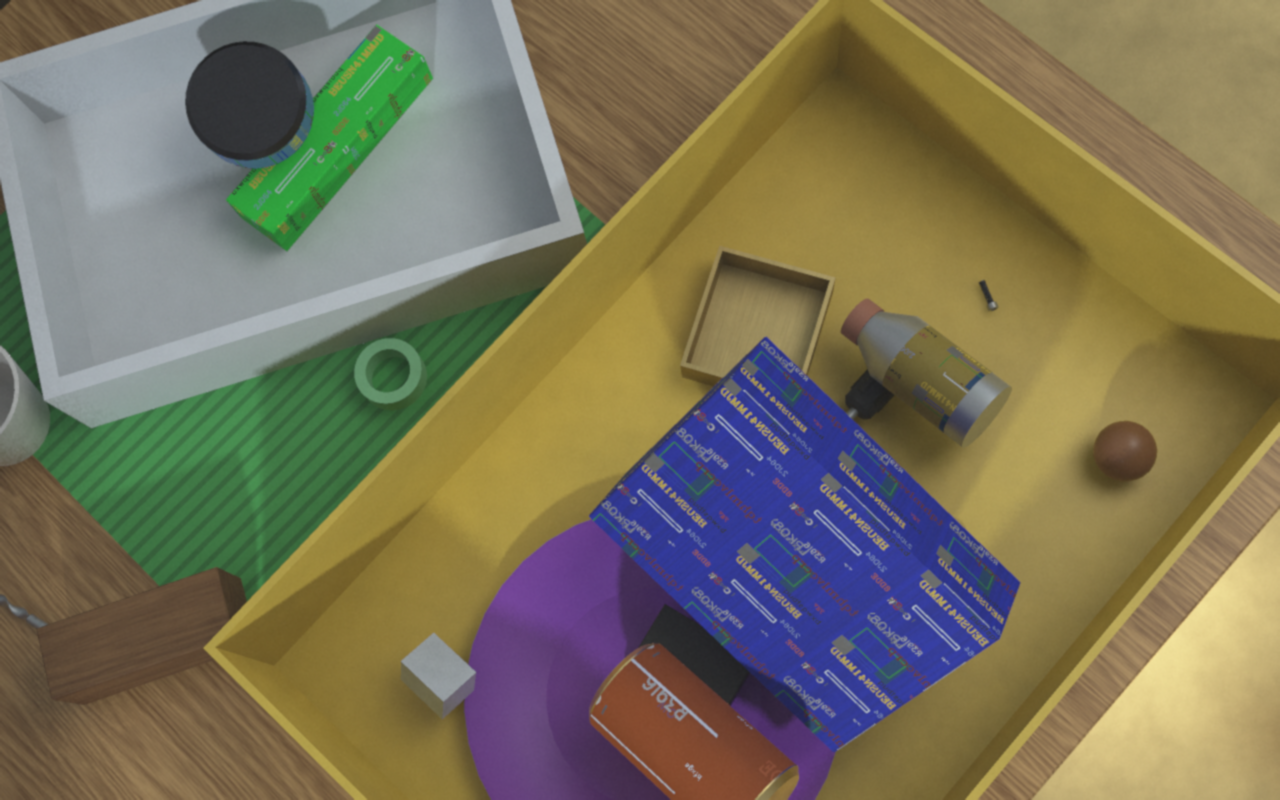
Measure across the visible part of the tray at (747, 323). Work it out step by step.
Physical size ~ 8.6 cm
Opposite edges: (698, 309), (816, 345)
Apparent size = sqrt((816 - 698)**2 + (345 - 309)**2) = 123 px
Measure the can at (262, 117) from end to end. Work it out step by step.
Physical size ~ 8.9 cm
Opposite edges: (204, 59), (295, 150)
Apparent size = sqrt((295 - 204)**2 + (150 - 59)**2) = 129 px
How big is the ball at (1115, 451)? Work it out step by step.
Physical size ~ 4.0 cm
Opposite edges: (1093, 451), (1156, 451)
Apparent size = 1156 - 1093 = 63 px
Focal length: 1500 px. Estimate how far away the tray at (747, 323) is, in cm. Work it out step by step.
Depth = focal length * physical size / apparent size = 1500 * 8.6 / 123 = 104.9 cm
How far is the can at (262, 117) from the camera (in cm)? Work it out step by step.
Depth = focal length * physical size / apparent size = 1500 * 8.9 / 129 = 103.5 cm
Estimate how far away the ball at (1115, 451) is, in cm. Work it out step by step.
Depth = focal length * physical size / apparent size = 1500 * 4.0 / 63 = 95.2 cm
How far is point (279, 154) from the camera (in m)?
1.062
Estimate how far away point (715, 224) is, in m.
1.087
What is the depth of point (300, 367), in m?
1.082
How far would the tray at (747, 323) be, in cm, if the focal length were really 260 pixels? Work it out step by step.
Depth = focal length * physical size / apparent size = 260 * 8.6 / 123 = 18.2 cm
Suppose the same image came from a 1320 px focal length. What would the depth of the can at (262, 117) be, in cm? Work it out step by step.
Depth = focal length * physical size / apparent size = 1320 * 8.9 / 129 = 91.1 cm
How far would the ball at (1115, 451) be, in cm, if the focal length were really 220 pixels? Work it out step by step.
Depth = focal length * physical size / apparent size = 220 * 4.0 / 63 = 14.0 cm
